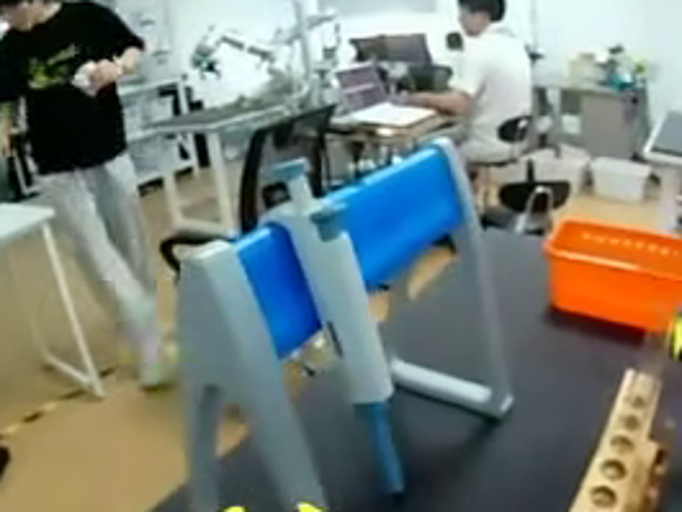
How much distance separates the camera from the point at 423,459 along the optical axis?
48.8cm

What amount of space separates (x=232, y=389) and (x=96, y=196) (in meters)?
1.743

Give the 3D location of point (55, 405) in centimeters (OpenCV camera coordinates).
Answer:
(-108.1, 56.2, 182.5)

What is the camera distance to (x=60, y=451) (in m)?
1.581

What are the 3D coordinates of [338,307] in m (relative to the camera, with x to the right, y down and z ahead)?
(-0.001, 0.028, 0.301)

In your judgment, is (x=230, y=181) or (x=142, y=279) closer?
(x=142, y=279)

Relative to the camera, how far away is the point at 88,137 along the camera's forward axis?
66.21 inches

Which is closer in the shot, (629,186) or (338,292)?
(338,292)

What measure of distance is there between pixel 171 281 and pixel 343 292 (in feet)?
8.850

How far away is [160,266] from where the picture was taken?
9.968ft

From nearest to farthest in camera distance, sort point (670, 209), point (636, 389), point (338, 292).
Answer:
point (338, 292)
point (636, 389)
point (670, 209)

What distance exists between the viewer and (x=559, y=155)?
12.247 ft

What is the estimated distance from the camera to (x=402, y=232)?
403 mm

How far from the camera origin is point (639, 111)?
3.735 meters

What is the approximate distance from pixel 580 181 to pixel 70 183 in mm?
3229

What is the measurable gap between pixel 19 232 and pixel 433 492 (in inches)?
60.61

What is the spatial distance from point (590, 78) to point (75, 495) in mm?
4201

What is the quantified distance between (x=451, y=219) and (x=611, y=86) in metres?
3.952

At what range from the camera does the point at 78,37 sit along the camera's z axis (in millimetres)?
1548

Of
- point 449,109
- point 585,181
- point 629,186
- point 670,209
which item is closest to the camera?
point 670,209

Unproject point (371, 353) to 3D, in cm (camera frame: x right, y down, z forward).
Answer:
(1.8, 5.6, 31.0)

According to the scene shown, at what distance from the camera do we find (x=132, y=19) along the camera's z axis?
4.427 metres
